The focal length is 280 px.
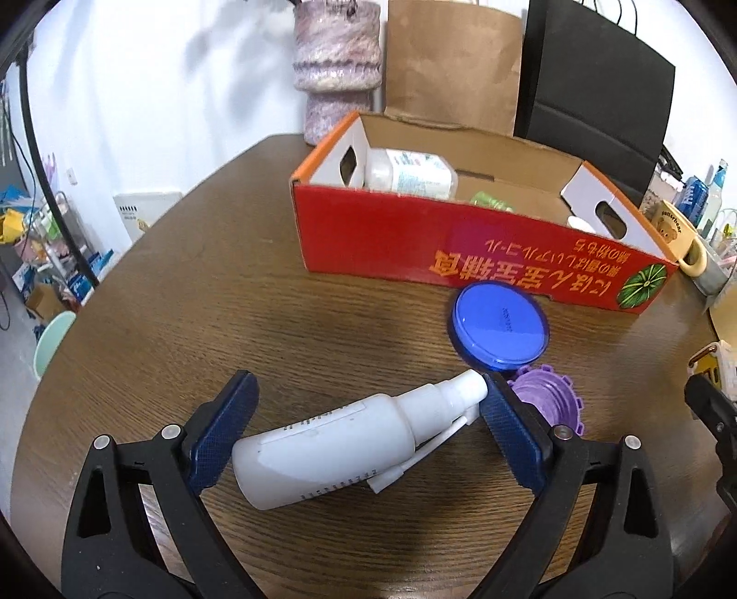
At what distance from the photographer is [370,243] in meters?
0.173

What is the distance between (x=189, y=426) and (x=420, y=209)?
14.5 cm

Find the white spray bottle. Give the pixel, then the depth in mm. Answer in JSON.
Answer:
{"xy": [350, 442], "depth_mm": 83}

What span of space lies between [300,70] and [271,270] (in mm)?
309

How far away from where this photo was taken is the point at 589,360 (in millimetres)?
152

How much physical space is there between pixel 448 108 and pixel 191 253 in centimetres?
38.1

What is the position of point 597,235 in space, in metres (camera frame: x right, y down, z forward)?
(0.150, -0.037, 0.137)

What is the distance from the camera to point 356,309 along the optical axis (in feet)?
0.591

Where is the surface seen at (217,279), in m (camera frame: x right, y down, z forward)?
(-0.113, -0.009, 0.195)

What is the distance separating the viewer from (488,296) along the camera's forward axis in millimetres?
170

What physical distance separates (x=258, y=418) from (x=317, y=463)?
65mm

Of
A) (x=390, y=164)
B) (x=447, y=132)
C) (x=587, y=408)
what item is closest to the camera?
(x=587, y=408)

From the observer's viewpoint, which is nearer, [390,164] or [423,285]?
[423,285]

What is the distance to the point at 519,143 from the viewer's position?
292mm

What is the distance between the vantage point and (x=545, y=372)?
126 mm

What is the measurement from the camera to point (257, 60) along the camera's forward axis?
0.370 meters

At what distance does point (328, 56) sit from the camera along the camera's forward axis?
0.270 metres

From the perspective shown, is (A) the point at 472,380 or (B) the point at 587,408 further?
(B) the point at 587,408
